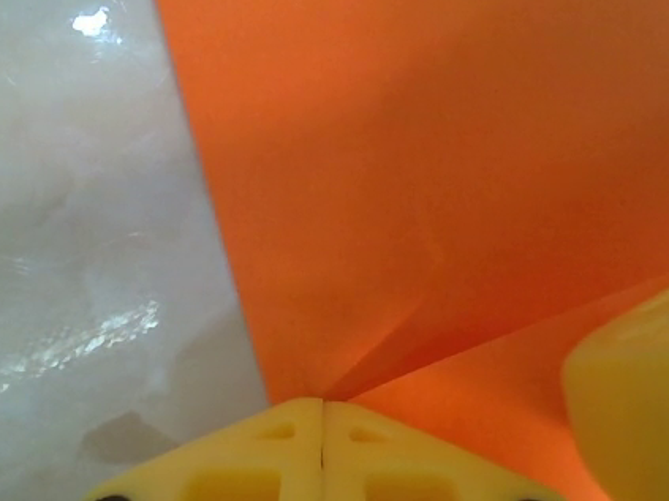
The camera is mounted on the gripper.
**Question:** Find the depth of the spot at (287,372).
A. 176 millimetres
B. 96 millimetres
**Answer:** B.

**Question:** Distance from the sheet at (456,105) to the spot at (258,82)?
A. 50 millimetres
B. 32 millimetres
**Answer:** B.

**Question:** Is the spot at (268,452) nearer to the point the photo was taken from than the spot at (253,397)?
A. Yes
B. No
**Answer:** A.

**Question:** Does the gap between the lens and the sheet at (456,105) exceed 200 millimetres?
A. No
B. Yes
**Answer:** A.

